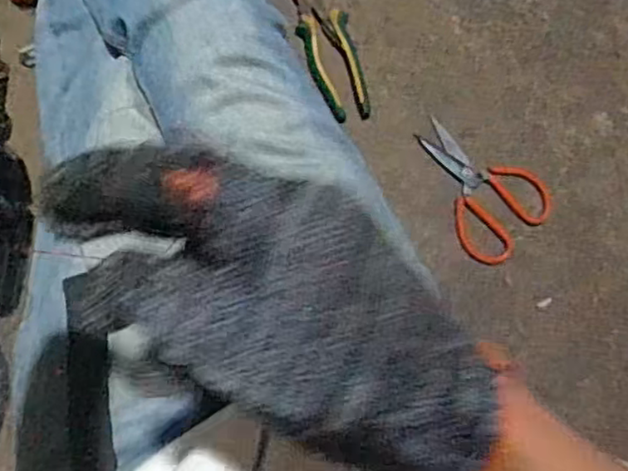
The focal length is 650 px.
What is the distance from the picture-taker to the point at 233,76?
0.489 m

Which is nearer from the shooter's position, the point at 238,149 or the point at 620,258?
the point at 238,149

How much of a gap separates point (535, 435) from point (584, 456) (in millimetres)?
25

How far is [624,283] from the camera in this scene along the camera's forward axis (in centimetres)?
78.9

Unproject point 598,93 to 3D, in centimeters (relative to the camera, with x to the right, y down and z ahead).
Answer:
(35.4, -17.7, 78.7)

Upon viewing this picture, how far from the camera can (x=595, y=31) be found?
0.781m

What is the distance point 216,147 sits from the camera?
1.623 feet

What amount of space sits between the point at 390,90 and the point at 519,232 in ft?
0.779

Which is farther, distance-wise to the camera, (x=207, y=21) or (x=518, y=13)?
(x=518, y=13)

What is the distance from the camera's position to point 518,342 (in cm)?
83.0

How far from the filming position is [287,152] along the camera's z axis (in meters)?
0.489

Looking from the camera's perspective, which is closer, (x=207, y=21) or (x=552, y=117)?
(x=207, y=21)

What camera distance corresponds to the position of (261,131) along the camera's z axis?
0.490m

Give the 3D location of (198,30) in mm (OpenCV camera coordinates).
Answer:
(-86, -155, 490)

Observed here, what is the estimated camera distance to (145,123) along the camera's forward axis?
532 mm

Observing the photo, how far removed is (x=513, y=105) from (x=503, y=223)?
0.147 m

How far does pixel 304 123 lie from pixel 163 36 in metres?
0.131

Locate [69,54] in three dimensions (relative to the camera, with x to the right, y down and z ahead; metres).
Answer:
(-0.220, -0.163, 0.592)

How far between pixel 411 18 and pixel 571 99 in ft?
0.729

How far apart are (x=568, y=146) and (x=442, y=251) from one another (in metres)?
0.203

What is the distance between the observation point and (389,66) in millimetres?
772
